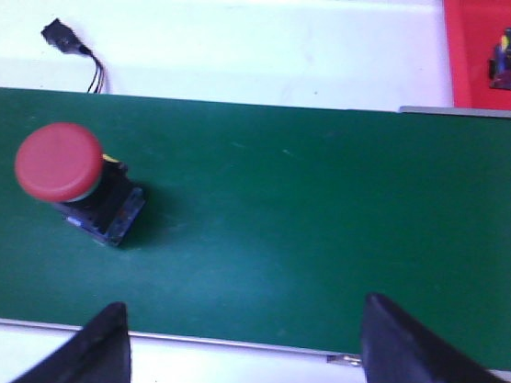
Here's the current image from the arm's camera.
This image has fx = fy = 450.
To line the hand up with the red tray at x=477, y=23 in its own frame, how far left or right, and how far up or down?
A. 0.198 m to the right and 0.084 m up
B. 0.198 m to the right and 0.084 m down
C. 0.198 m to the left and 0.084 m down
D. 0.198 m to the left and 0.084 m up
A
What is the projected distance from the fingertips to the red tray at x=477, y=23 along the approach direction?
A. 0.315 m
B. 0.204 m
A
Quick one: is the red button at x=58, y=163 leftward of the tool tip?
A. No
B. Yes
B
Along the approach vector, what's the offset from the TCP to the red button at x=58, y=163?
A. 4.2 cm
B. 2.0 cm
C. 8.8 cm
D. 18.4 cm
C
